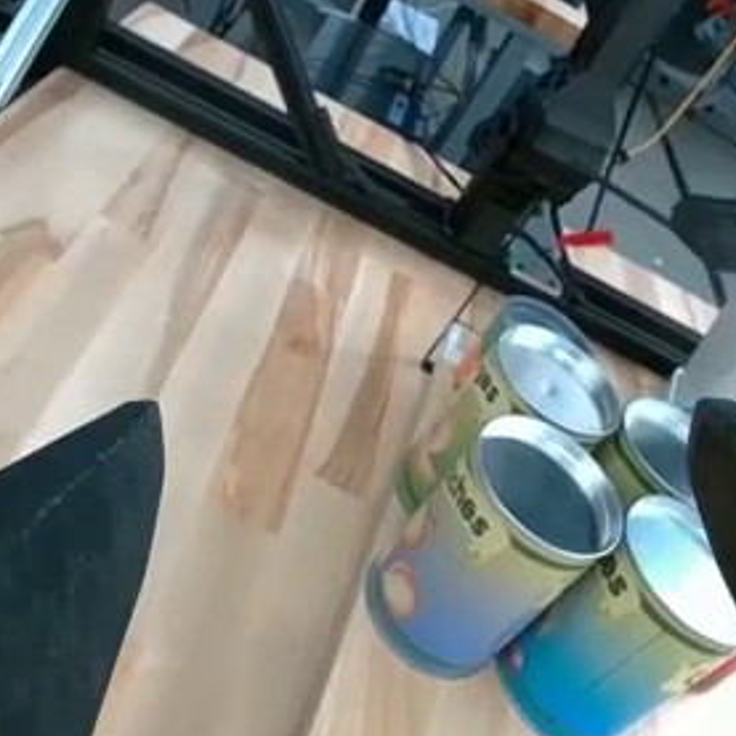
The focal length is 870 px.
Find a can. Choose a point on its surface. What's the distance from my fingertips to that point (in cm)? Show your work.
Where the fingertips would meet: pixel (448, 451), depth ~ 10.9 cm
Can: pixel (516, 522), depth ~ 32.1 cm
Ahead = object depth - fingertip depth = 32.1 - 10.9 = 21.2 cm
Right of the fingertips ~ 4.6 cm
Down from the fingertips ~ 6.3 cm
Straight-line distance = sqrt(ahead**2 + right**2 + down**2) = sqrt(21.2**2 + 4.6**2 + 6.3**2) = 22.6 cm
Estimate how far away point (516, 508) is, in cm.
33.9
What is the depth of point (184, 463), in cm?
44.1
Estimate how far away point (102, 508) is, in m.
0.086
